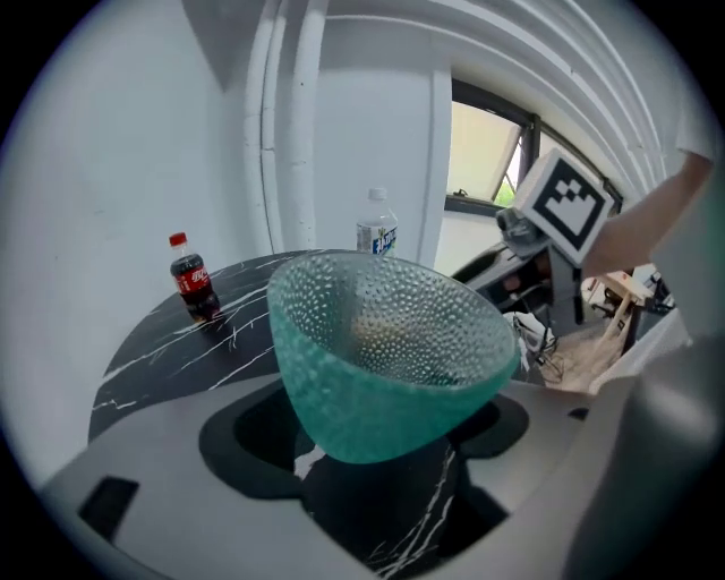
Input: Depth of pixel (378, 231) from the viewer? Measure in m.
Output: 0.271 m
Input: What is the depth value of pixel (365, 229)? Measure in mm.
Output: 279 mm
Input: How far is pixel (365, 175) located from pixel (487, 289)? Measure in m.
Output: 0.752 m
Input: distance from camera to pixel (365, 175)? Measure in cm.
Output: 67.8 cm
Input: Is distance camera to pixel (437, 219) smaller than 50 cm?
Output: no
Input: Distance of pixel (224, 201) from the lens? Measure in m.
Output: 0.594 m
